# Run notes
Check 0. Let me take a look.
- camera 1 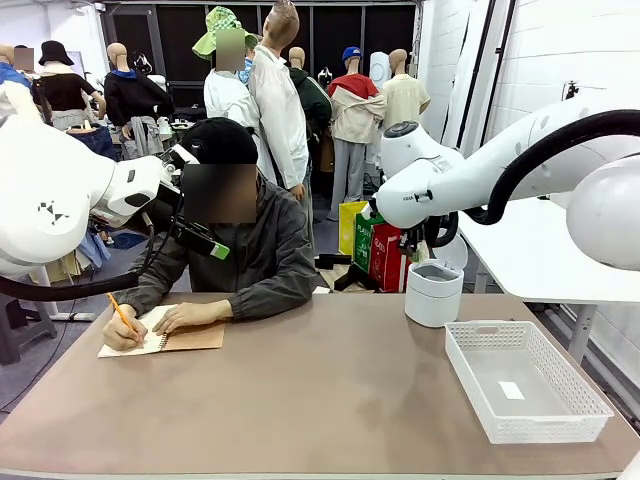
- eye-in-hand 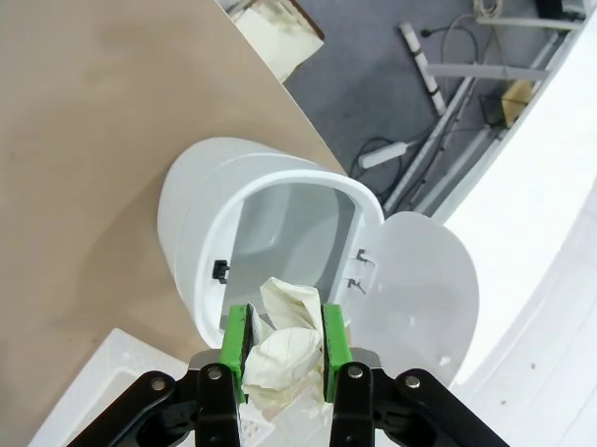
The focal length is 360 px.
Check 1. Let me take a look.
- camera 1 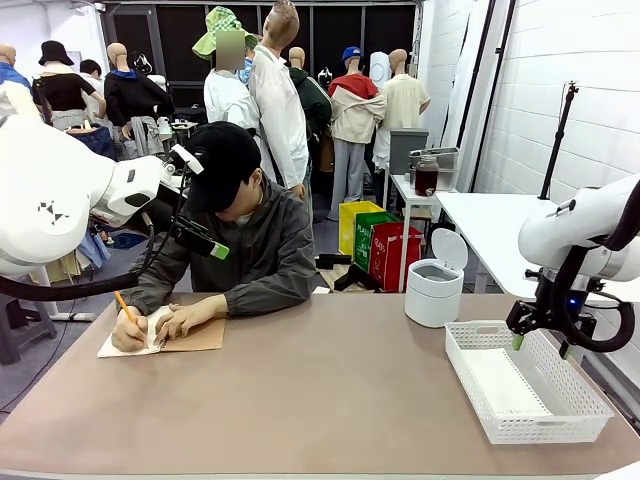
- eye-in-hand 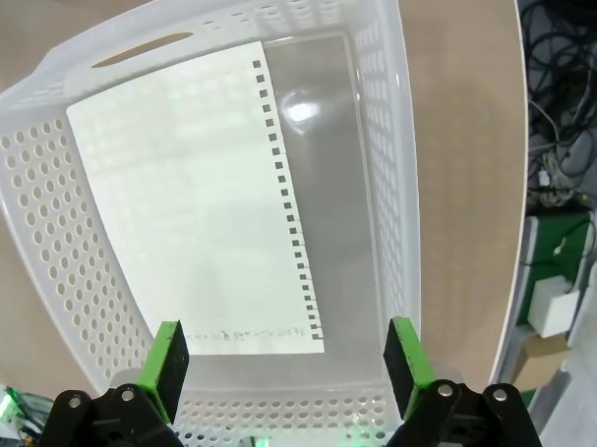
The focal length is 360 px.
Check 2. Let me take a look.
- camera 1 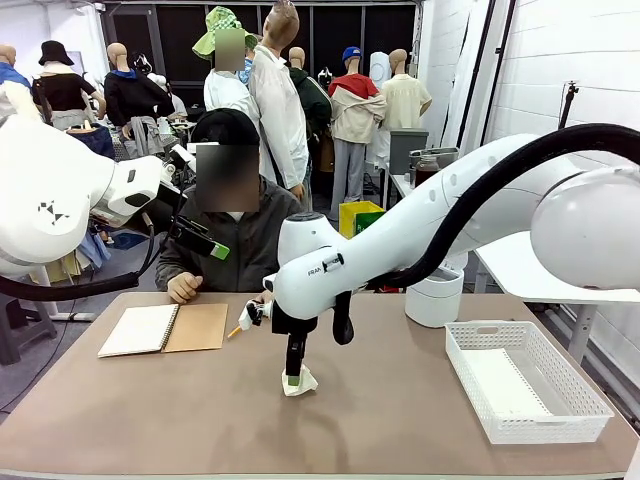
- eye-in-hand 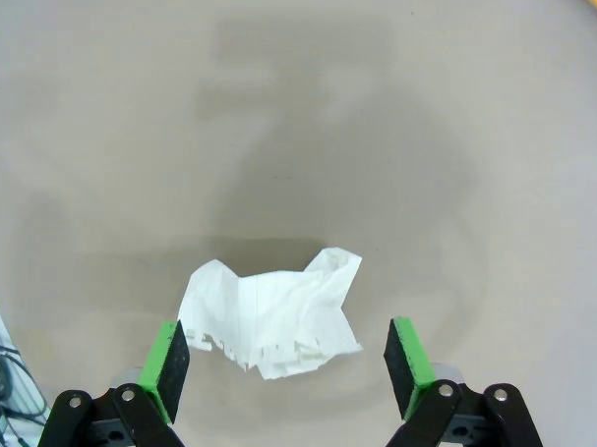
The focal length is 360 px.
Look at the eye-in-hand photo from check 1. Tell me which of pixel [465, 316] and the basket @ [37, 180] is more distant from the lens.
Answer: pixel [465, 316]
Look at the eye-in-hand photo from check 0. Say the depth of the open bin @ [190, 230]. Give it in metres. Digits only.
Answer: 0.198
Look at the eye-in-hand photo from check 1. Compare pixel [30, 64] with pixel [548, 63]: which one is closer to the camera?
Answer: pixel [30, 64]
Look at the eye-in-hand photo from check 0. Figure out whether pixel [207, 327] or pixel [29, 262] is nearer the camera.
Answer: pixel [207, 327]
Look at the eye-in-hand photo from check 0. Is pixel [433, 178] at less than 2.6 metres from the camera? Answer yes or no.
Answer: yes
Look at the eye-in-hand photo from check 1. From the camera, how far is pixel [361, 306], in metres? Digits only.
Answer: 0.239
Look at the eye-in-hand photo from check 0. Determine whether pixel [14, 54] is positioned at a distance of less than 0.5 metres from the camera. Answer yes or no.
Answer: yes
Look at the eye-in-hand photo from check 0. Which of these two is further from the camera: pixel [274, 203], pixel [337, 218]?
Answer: pixel [274, 203]
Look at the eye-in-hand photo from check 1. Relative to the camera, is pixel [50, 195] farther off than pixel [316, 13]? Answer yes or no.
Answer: yes
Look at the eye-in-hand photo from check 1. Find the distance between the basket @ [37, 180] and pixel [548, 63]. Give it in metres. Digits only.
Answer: 1.229
